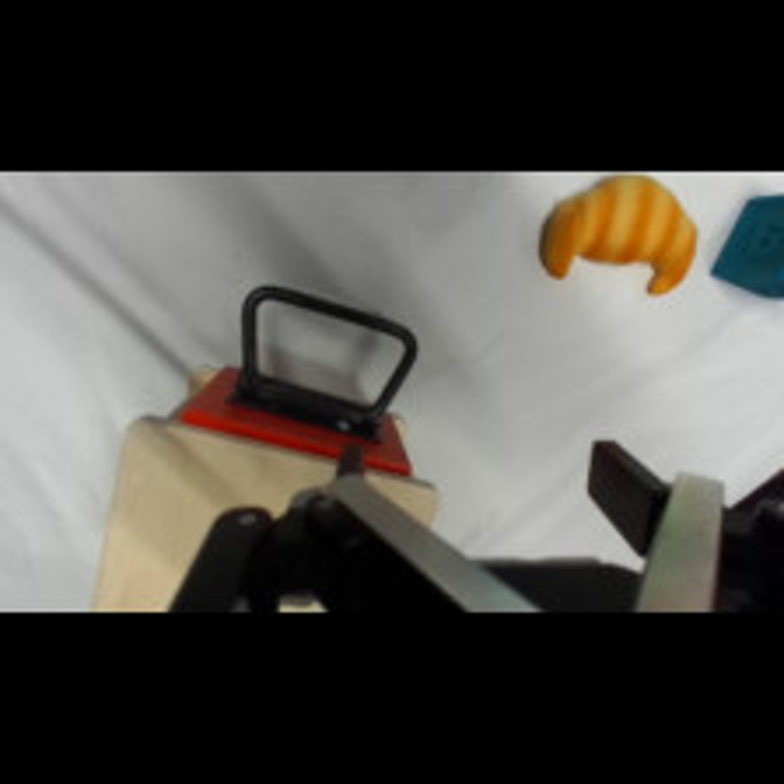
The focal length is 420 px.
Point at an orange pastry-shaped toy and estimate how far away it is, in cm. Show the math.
Pixel: (624, 218)
Endpoints: (550, 219), (695, 242)
Size in the image = sqrt((695 - 550)^2 + (242 - 219)^2) = 147 px
Real size ≈ 10.1 cm
Depth = focal length * real size / size in the image = 420 * 10.1 / 147 = 28.9 cm
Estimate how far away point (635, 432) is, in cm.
35.3
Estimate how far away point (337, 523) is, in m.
0.101
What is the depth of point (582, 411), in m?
0.340
